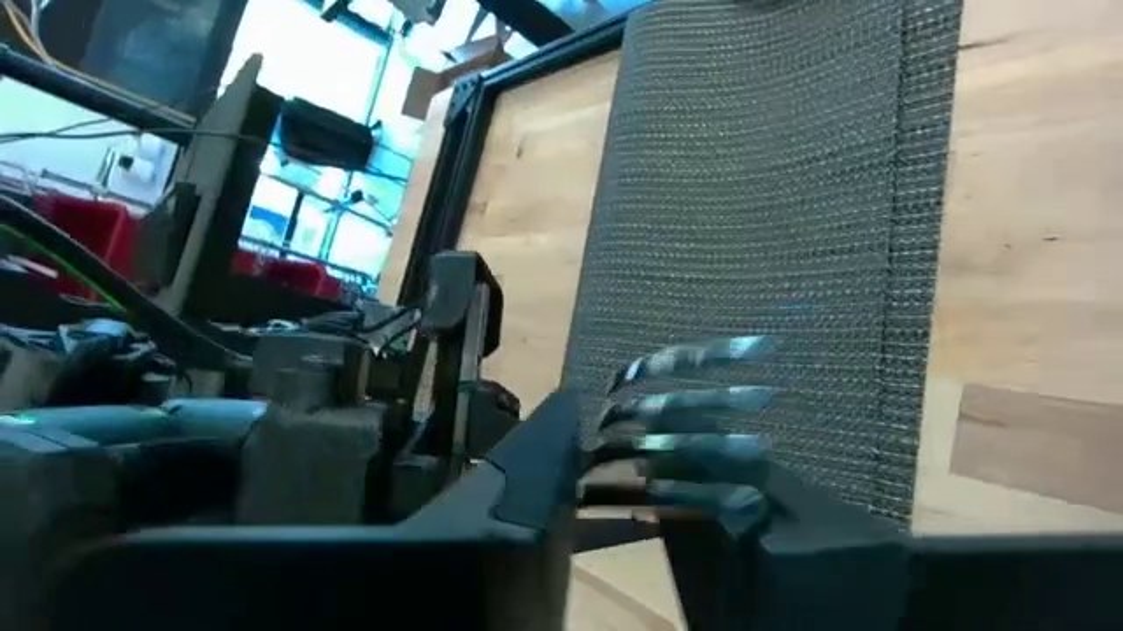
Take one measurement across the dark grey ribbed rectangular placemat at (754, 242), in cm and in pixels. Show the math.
Physical span ≈ 22.9 cm
Edges: (589, 225), (933, 261)
Apparent span = √((933 - 589)² + (261 - 225)²) = 346 px
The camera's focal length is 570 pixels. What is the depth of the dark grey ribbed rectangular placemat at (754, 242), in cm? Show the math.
Distance = focal length · physical span / apparent span = 570 · 22.9 / 346 = 37.7 cm
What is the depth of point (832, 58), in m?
0.37
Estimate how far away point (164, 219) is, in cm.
88.9
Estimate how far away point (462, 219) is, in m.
0.69
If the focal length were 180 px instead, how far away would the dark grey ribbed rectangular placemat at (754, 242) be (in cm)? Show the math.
Distance = focal length · physical span / apparent span = 180 · 22.9 / 346 = 11.9 cm
